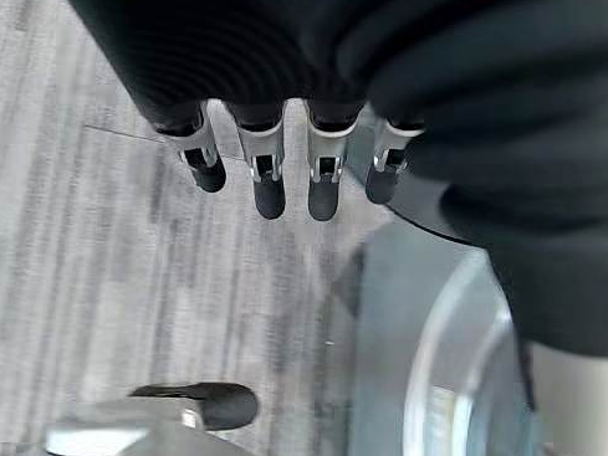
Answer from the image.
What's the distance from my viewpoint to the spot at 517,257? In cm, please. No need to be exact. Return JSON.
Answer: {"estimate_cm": 7}
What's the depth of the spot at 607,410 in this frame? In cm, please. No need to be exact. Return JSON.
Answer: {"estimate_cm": 7}
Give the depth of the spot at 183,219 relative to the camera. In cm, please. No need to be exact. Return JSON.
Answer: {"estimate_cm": 58}
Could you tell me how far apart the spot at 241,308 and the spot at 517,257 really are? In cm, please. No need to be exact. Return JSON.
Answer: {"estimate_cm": 54}
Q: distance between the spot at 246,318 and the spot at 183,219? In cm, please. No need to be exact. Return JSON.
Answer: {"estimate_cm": 18}
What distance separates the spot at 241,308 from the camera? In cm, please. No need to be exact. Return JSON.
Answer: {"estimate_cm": 58}
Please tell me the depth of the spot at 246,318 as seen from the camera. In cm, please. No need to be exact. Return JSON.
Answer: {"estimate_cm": 58}
